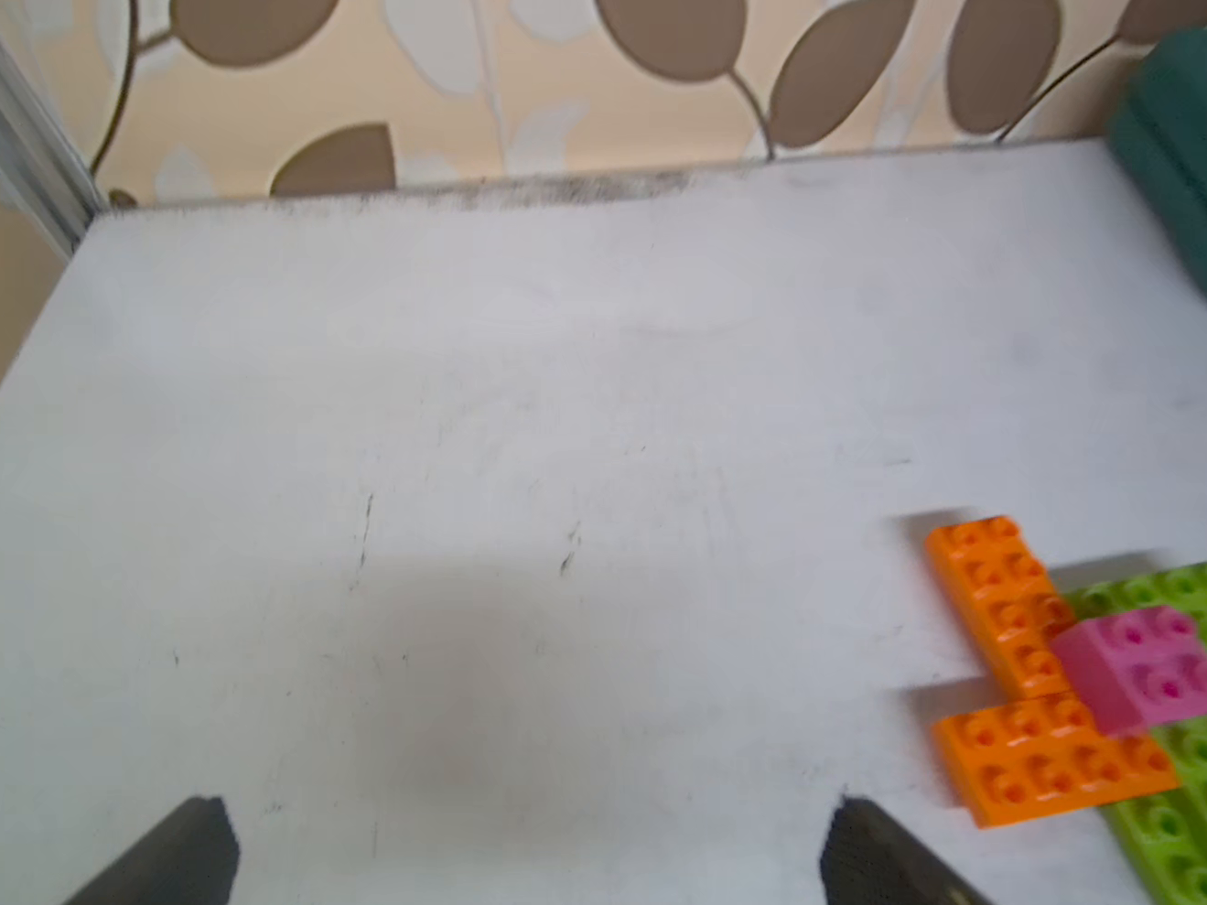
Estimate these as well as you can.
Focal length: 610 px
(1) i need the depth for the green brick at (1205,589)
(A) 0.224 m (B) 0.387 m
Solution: A
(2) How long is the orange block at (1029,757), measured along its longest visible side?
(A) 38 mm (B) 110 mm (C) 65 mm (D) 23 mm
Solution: C
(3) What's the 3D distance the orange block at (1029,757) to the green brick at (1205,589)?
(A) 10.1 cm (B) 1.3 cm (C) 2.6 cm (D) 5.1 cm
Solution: A
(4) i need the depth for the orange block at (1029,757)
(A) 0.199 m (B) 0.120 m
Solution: A
